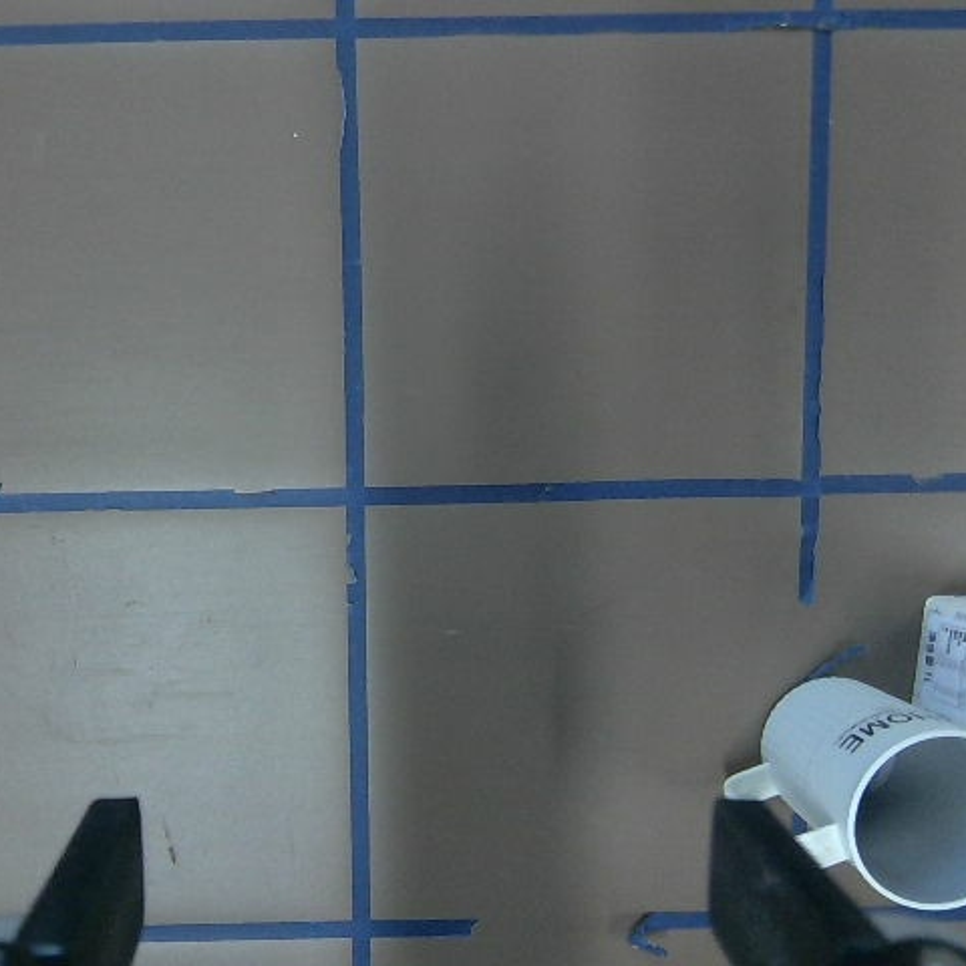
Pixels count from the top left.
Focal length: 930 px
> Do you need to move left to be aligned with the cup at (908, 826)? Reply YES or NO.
NO
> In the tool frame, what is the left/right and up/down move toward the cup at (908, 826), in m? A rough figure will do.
0.27 m to the right, 0.14 m down
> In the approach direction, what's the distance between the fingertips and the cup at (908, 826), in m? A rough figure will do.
0.29 m
